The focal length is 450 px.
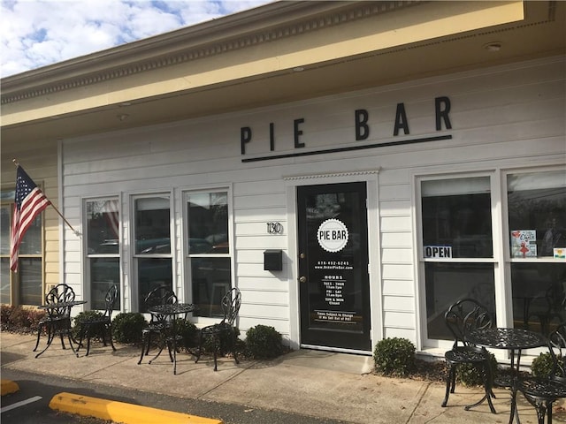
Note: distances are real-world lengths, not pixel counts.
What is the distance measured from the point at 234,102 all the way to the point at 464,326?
13.5ft

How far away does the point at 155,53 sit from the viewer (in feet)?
18.9

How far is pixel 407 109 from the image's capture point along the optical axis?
555 centimetres

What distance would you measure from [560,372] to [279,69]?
13.4 feet

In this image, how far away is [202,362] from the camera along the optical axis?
588cm

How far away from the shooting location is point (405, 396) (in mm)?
4527

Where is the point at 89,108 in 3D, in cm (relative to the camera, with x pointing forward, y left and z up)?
(642, 274, 148)

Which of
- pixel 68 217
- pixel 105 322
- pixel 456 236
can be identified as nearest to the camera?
pixel 456 236

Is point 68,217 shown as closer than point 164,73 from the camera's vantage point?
No

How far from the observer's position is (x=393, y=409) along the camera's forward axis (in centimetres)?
423

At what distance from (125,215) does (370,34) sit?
199 inches

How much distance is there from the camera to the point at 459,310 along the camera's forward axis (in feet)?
15.0

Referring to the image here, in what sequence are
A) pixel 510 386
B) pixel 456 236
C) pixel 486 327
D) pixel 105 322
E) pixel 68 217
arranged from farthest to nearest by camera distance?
pixel 68 217 > pixel 105 322 > pixel 456 236 > pixel 486 327 > pixel 510 386

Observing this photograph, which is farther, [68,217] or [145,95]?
[68,217]

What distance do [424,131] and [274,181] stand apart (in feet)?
6.94

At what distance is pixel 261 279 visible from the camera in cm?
646

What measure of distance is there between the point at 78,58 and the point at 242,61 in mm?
2592

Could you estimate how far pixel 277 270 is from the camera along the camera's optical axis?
629cm

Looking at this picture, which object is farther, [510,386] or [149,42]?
[149,42]

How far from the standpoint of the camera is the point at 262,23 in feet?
16.5

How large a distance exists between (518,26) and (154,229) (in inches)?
227

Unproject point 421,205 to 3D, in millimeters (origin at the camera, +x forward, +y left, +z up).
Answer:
(5496, -1681, 81)

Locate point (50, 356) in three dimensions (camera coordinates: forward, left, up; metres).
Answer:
(6.47, 3.32, -2.07)
